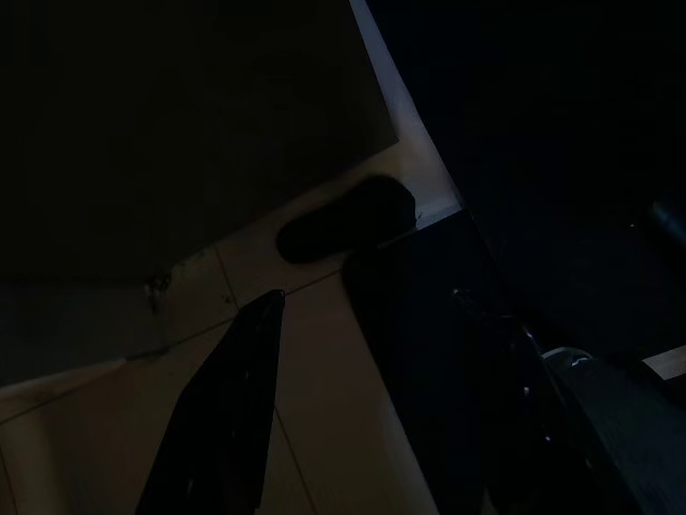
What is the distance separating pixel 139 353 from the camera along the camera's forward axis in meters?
0.700

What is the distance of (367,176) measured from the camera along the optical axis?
26.34 inches

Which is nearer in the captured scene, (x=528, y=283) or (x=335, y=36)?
(x=335, y=36)

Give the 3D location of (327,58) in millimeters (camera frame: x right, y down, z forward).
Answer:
(-13, -167, 369)

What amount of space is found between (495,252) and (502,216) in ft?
0.169

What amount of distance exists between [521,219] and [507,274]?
8.0 cm

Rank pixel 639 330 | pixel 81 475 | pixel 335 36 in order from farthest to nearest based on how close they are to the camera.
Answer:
pixel 81 475
pixel 639 330
pixel 335 36

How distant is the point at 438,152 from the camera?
648 millimetres

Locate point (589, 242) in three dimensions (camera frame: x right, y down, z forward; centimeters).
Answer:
(33.3, -2.0, 59.2)

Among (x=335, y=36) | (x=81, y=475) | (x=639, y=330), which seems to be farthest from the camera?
(x=81, y=475)

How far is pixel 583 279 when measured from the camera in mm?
590

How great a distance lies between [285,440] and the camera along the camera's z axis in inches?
27.24

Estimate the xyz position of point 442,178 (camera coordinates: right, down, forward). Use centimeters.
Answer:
(14.6, -11.5, 64.4)

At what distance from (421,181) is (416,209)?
0.042 m

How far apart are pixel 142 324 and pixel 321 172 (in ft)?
1.278

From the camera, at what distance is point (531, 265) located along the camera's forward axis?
60.6 centimetres

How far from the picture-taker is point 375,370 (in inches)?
25.88

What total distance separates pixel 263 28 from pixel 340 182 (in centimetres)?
38.0

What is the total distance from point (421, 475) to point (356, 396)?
0.472ft

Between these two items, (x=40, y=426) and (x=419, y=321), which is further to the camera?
(x=40, y=426)

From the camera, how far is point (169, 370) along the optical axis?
2.480 ft

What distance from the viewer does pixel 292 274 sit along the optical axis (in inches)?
27.44
